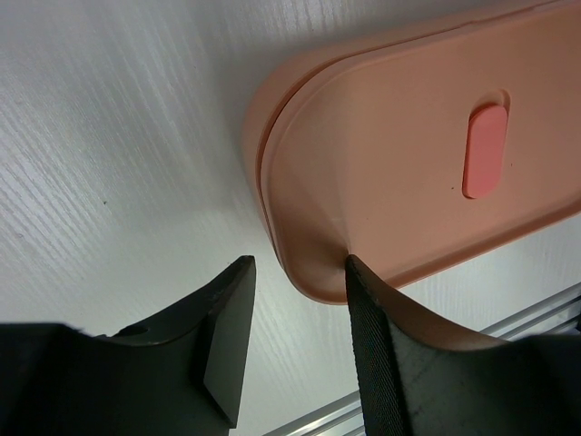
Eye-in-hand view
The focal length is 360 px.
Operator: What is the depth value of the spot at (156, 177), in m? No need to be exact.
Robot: 0.15
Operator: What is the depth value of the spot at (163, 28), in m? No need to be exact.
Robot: 0.13
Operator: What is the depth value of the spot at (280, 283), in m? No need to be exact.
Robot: 0.20
